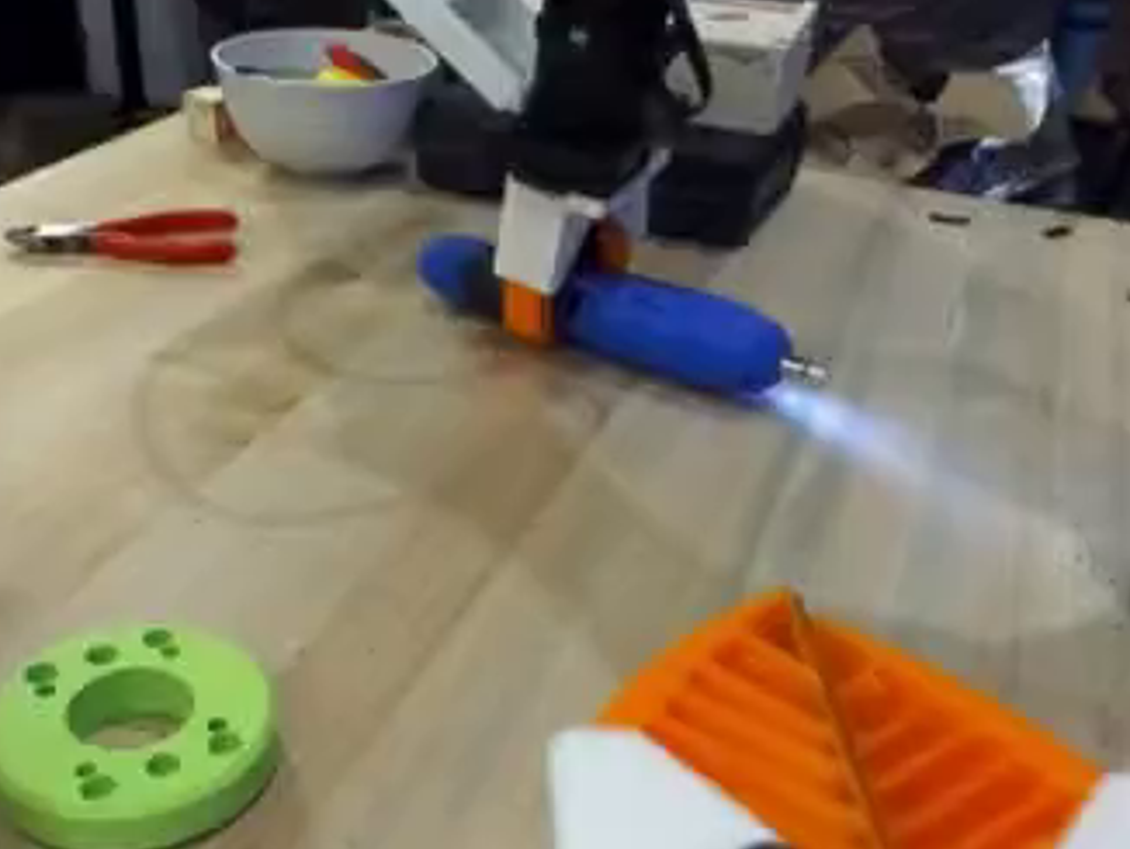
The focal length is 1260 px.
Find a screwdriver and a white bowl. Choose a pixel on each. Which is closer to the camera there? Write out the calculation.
Screwdriver: pixel (674, 334), depth ~ 61.6 cm
White bowl: pixel (327, 129), depth ~ 82.3 cm
Comparison: 61.6 < 82.3
Answer: screwdriver
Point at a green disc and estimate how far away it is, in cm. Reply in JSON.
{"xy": [102, 795], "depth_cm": 36.5}
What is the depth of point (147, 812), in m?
0.35
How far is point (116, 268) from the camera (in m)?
0.72
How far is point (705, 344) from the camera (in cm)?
61.2
